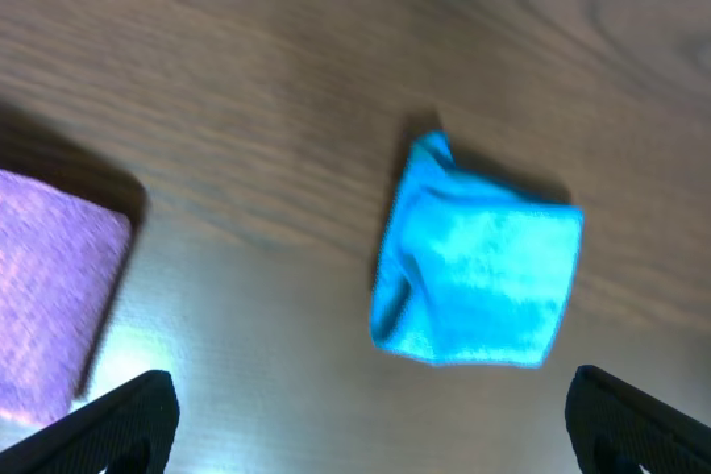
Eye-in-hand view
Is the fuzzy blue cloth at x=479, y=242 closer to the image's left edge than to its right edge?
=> no
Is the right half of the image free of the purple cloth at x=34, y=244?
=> yes
